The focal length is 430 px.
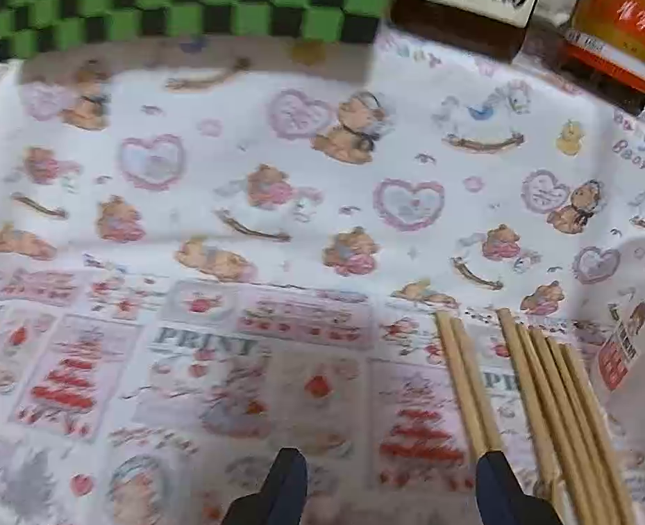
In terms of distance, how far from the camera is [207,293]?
0.788ft

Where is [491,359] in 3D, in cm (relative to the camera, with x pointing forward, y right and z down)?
(22.3, 9.6, 5.3)

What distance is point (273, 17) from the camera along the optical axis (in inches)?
5.61

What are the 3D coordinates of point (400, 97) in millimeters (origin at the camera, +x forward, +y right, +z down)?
(183, 33, -77)

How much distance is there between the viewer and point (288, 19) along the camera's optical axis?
0.470 feet

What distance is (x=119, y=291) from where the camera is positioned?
0.768ft

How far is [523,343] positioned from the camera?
233 millimetres

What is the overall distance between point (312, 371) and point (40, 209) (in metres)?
0.186

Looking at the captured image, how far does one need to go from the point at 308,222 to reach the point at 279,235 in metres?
0.018

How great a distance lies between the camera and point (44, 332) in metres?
0.204

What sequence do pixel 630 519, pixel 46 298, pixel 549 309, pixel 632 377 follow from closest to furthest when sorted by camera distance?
pixel 630 519
pixel 632 377
pixel 46 298
pixel 549 309

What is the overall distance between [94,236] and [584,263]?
0.298m

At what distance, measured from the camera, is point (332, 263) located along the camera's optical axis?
244mm

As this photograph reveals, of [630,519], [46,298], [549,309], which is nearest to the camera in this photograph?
[630,519]

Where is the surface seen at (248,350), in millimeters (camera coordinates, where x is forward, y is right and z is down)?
(211, -38, 43)

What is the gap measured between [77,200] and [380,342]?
0.620 feet

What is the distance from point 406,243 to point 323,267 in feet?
0.161

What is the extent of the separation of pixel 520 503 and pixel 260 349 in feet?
0.509

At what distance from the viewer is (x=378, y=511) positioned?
0.148m

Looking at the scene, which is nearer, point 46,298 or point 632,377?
point 632,377

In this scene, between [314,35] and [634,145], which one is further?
[634,145]

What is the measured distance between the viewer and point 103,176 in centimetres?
20.3

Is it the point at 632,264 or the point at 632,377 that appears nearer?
the point at 632,377
